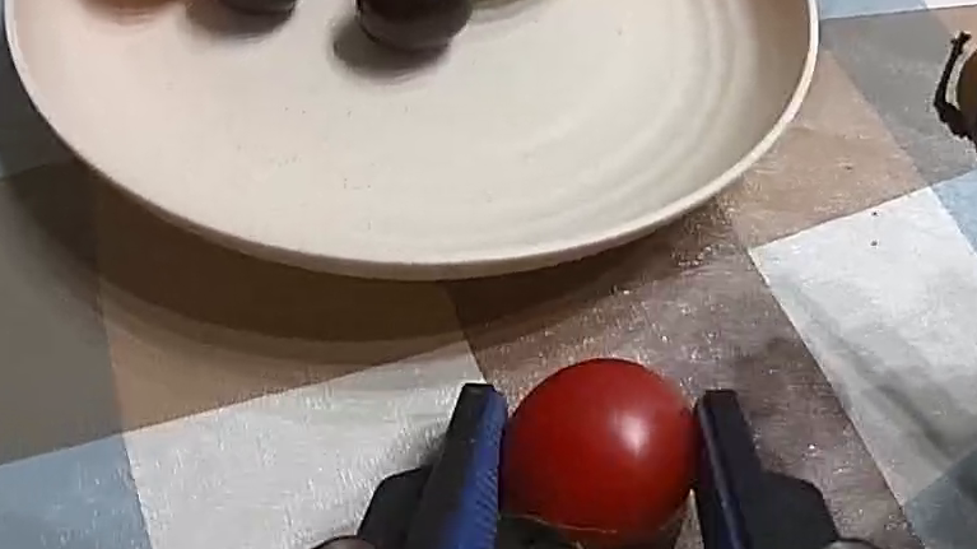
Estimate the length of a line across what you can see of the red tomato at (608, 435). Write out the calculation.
Physical size ≈ 3.1 cm
Edge pixels: (563, 538), (641, 363)
Apparent size = sqrt((641 - 563)^2 + (538 - 363)^2) = 192 px
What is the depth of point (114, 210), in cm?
15.4
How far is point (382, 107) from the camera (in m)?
0.188
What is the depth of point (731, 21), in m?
0.229
